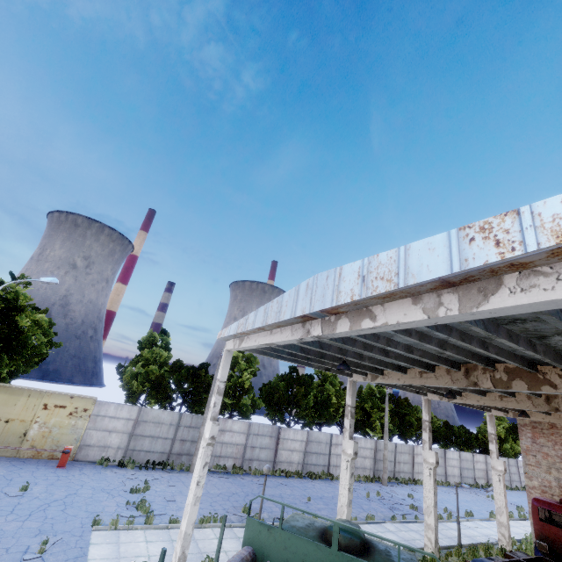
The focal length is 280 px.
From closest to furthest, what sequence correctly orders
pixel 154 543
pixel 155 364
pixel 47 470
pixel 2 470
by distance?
pixel 154 543
pixel 2 470
pixel 47 470
pixel 155 364

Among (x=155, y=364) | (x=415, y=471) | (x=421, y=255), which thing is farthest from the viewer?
(x=415, y=471)

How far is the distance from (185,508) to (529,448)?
69.7 feet

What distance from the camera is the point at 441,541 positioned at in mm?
16750

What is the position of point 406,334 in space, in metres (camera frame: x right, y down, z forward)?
(3.37, 1.43, 7.56)

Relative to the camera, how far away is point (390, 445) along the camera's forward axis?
31.3 meters

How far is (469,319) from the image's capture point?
12.8 ft

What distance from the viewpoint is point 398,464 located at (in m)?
31.2

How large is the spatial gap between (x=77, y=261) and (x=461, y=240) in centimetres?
9559

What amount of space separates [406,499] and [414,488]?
553cm

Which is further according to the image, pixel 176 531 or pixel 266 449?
pixel 266 449

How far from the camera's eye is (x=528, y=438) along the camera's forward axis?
18328 mm

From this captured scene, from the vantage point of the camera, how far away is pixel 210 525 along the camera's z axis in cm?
1323

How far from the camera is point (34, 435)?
58.6ft

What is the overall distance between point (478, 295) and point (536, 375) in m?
7.33

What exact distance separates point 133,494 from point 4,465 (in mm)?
7624

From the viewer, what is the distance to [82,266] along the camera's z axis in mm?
79125

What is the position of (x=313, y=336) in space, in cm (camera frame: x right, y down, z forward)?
(78, 132, 664)

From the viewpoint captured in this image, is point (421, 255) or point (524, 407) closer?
point (421, 255)

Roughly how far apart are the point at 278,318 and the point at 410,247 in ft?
13.5

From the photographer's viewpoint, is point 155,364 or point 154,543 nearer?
point 154,543

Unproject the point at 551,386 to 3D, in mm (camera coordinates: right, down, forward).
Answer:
(7657, 3001, 7969)

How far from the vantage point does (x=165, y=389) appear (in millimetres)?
24938
